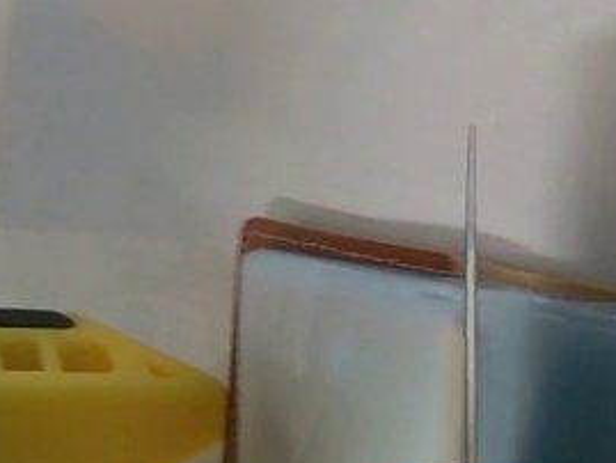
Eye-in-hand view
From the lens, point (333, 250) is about 0.178m away.
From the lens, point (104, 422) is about 0.188m away.
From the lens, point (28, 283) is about 0.305m away.
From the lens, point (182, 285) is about 0.226m away.
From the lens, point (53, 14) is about 0.298m away.
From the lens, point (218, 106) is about 0.216m away.
